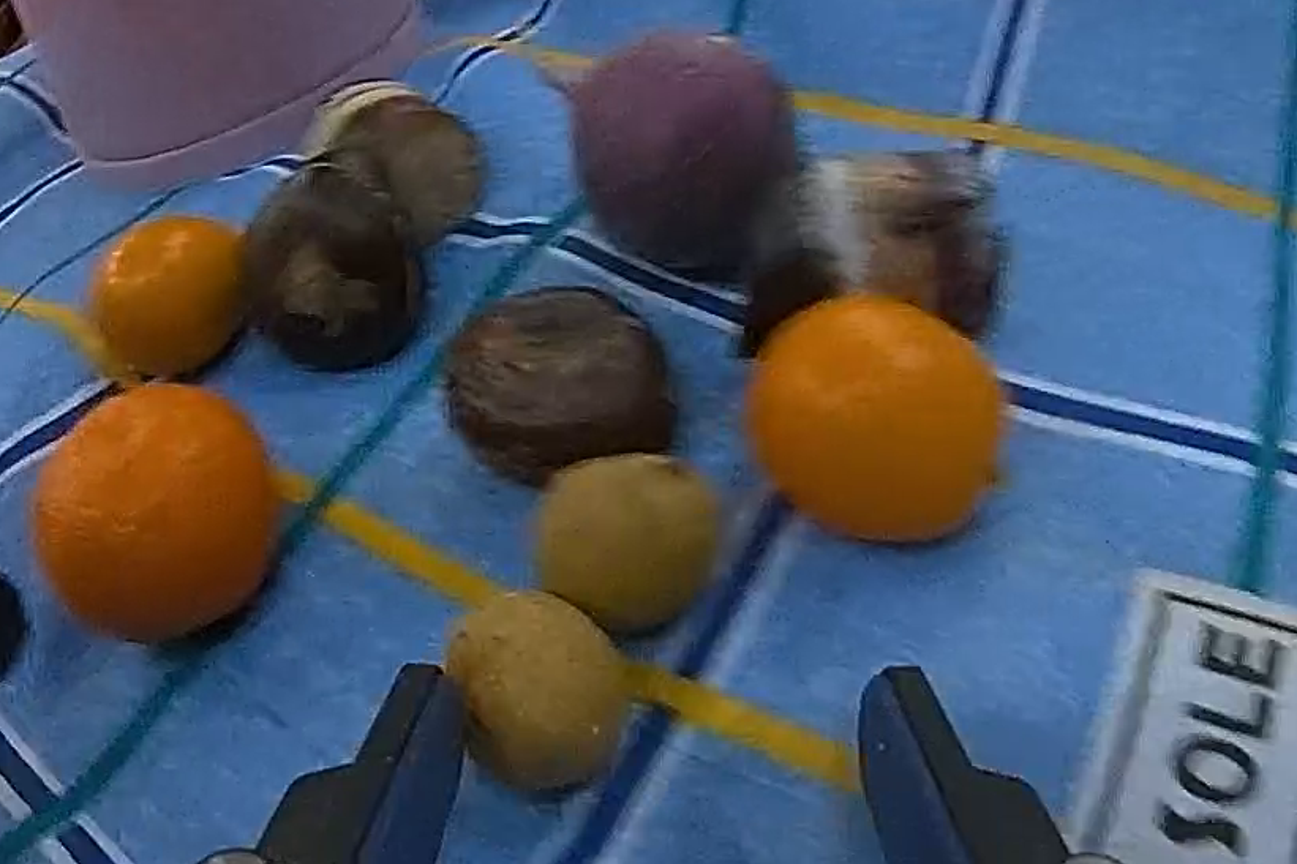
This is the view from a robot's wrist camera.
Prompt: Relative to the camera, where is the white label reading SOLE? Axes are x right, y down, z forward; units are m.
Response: (0.083, 0.037, 0.121)

